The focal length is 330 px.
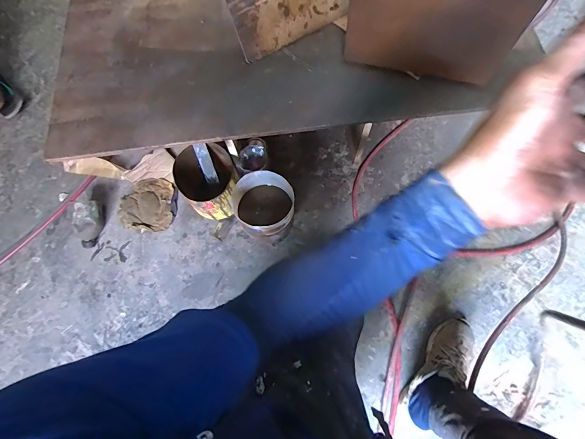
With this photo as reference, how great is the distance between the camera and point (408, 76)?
585 millimetres

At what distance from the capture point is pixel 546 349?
2.674ft

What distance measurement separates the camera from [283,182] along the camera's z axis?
2.724 ft

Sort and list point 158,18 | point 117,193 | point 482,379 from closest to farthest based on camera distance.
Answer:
point 158,18, point 482,379, point 117,193

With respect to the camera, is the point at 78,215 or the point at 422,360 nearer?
the point at 422,360

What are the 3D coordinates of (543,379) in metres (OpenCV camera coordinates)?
(0.616, 0.392, 0.801)

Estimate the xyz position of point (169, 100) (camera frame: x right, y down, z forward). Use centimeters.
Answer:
(-22.0, -21.2, 58.2)

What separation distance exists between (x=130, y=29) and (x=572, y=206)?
119.8 cm

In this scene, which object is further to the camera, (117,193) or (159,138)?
(117,193)

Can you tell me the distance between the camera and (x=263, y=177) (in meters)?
0.835

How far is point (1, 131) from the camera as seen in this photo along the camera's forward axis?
44.33 inches

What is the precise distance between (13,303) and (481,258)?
1.318 m

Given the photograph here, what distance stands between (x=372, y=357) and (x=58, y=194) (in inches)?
41.03

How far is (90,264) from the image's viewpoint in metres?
0.936

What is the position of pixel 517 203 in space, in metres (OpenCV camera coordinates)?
(0.151, -0.010, 0.219)

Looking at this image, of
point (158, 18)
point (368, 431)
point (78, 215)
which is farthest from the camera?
point (78, 215)

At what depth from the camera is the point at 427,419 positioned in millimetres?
688

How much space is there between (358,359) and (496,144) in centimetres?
73.9

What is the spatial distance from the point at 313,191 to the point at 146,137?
511 mm

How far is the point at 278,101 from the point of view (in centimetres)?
56.5

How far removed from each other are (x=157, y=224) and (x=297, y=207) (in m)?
0.411

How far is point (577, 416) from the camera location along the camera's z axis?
0.770m

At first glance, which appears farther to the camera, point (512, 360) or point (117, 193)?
point (117, 193)
